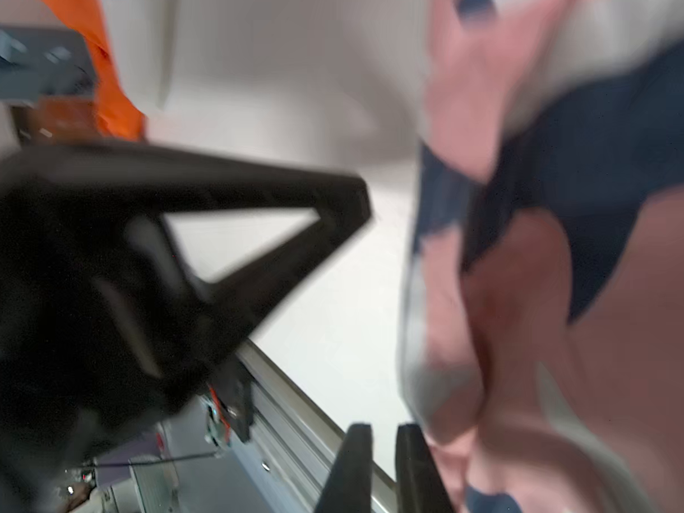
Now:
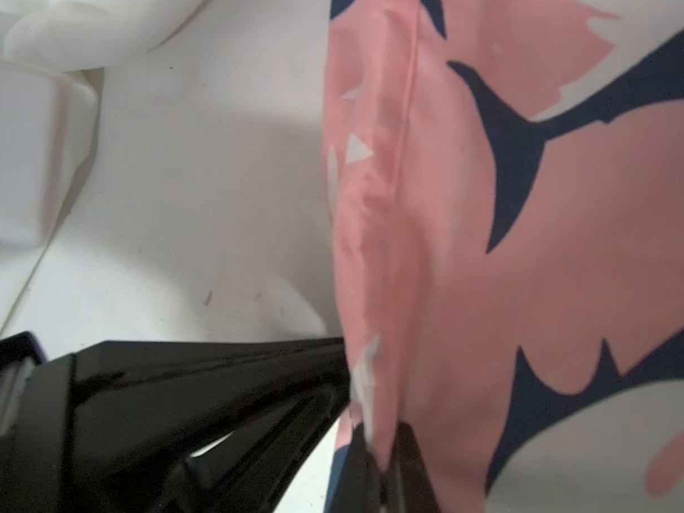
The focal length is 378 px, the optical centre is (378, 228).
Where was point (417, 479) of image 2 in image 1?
on the gripper
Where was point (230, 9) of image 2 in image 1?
out of view
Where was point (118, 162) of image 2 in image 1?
out of view
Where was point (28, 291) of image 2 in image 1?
out of view
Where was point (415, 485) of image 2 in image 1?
on the gripper
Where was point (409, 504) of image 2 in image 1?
on the gripper
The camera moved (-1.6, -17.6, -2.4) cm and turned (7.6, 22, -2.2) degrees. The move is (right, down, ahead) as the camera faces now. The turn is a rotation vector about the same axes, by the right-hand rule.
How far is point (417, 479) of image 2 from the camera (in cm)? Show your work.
Match in image 1: it moves with the camera, so can't triangulate
Depth by eye ~ 7.3 cm
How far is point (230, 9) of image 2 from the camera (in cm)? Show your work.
Match in image 1: out of view, so can't triangulate
Depth by eye ~ 15.8 cm
